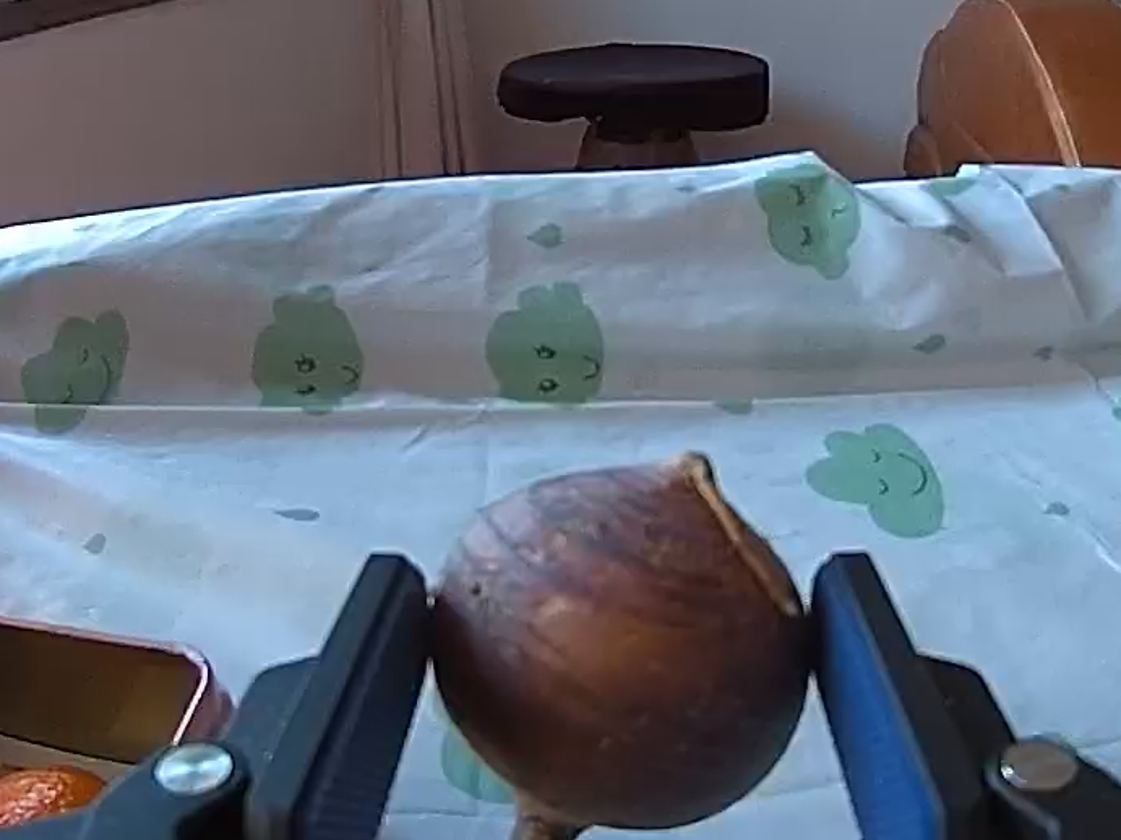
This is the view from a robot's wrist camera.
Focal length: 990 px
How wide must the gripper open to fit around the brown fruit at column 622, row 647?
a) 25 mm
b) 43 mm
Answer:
b)
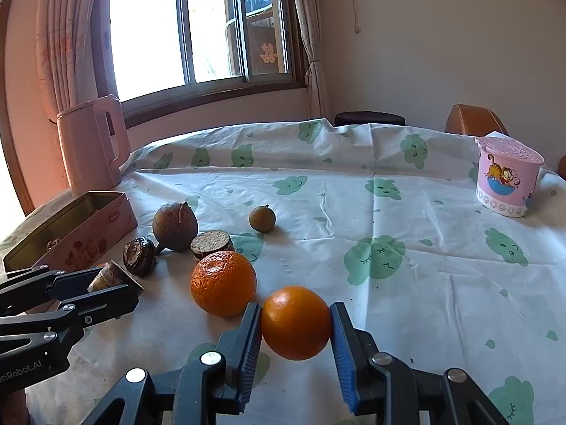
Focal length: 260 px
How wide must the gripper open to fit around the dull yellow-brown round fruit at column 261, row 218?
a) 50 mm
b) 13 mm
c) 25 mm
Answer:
c)
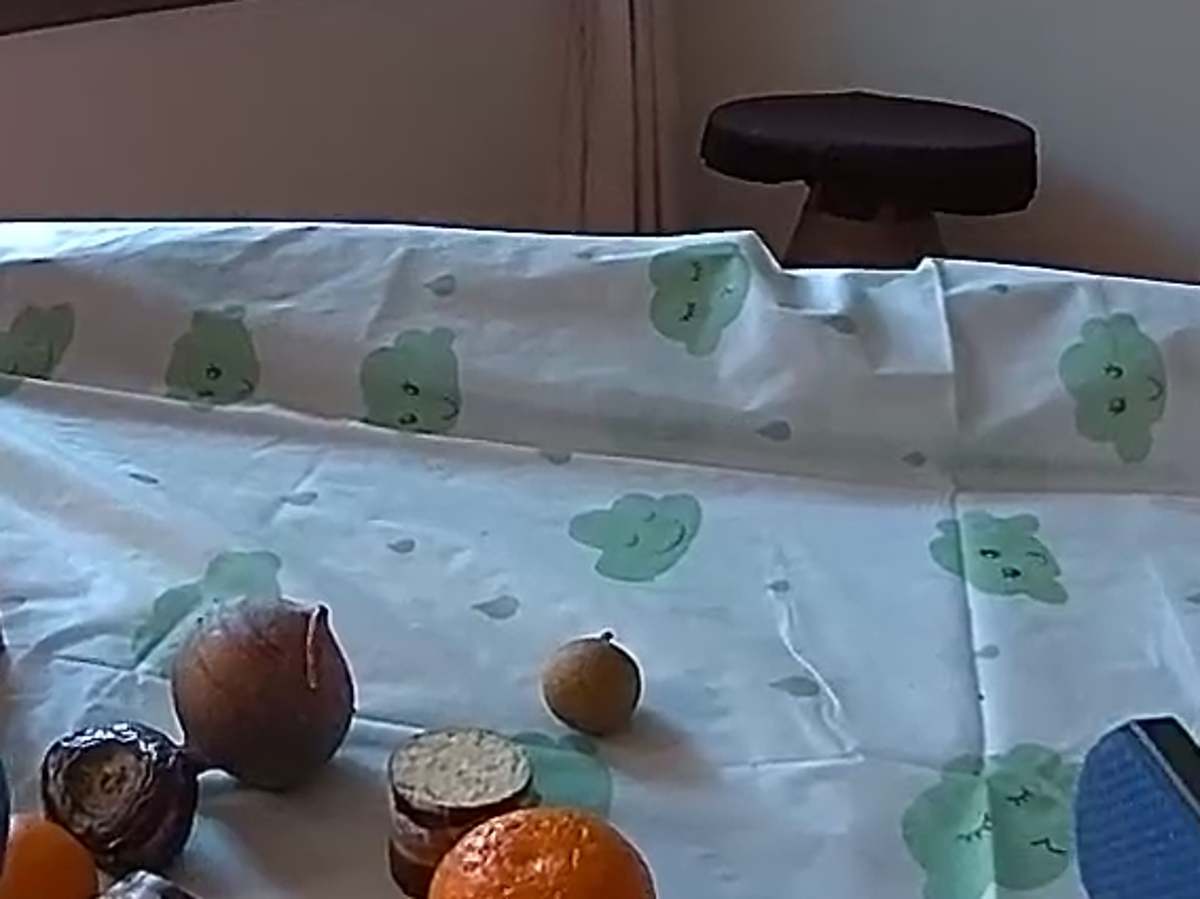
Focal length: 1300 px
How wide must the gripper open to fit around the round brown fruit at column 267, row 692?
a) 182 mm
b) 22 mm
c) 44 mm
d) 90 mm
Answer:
c)
